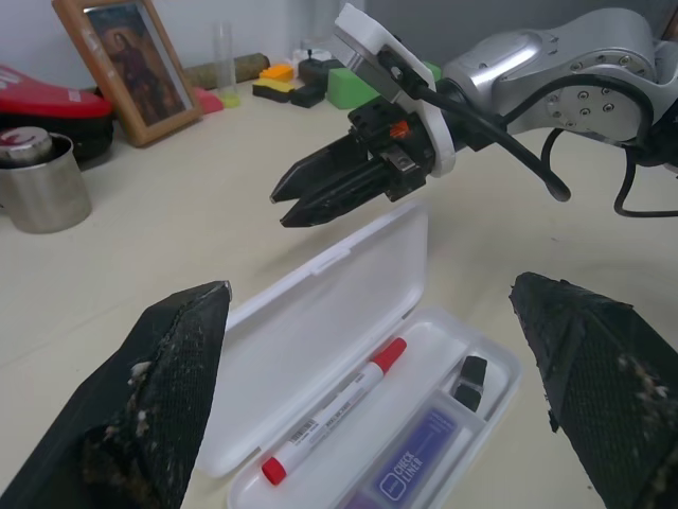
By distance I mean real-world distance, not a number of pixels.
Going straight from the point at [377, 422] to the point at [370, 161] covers 18.0 centimeters.
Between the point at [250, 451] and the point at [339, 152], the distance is 21.6 centimeters.
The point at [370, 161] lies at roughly 29.7 centimeters from the camera.
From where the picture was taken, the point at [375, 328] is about 34.8 centimeters away.
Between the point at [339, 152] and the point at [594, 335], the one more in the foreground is the point at [594, 335].
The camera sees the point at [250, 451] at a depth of 26.7 centimeters.
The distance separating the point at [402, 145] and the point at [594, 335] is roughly 23.4 centimeters.
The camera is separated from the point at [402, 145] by 29.0 centimeters.
